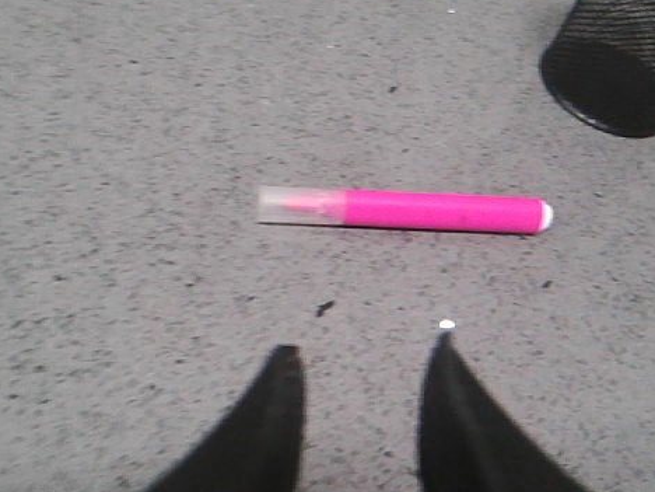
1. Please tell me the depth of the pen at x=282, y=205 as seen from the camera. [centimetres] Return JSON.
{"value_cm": 27.8}
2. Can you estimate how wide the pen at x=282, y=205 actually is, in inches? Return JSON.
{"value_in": 0.6}
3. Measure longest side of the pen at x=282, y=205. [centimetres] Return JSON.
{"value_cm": 12.9}
